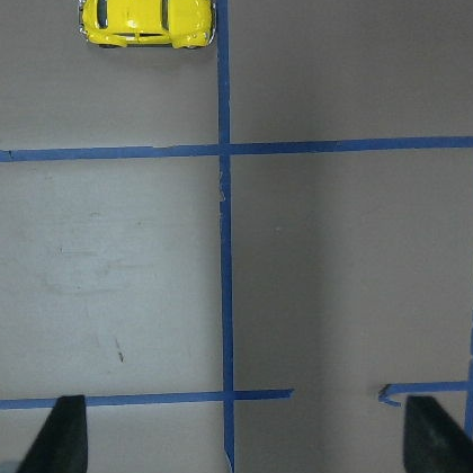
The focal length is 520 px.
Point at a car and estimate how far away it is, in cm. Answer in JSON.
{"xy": [116, 16], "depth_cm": 41.7}
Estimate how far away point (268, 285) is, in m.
0.495
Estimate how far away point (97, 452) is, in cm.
52.2
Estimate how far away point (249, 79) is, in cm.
46.0
